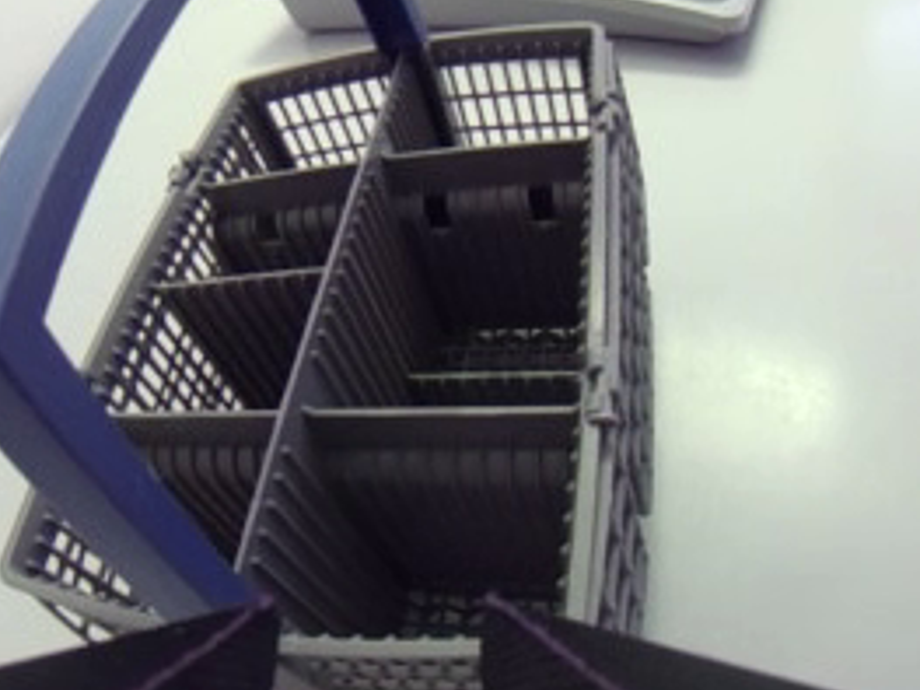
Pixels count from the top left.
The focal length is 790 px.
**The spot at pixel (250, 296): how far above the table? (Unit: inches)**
The spot at pixel (250, 296) is 3.9 in above the table.

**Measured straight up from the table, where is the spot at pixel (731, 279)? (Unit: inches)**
The spot at pixel (731, 279) is 0.0 in above the table.

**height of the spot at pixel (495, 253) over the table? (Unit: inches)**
The spot at pixel (495, 253) is 2.8 in above the table.

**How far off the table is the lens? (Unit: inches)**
The lens's height over the table is 10.2 in.

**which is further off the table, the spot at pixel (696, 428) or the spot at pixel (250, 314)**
Of the spot at pixel (696, 428) and the spot at pixel (250, 314), the spot at pixel (250, 314) is higher.

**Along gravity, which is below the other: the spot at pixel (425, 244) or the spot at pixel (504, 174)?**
Of the spot at pixel (425, 244) and the spot at pixel (504, 174), the spot at pixel (425, 244) is lower.

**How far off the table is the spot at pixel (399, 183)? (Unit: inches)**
Measured up from the table, the spot at pixel (399, 183) is at 4.0 in.

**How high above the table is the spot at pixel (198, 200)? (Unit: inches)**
Relative to the table, the height of the spot at pixel (198, 200) is 4.4 in.

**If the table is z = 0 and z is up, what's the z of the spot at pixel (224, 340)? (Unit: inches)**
Relative to the table, the height of the spot at pixel (224, 340) is 3.3 in.

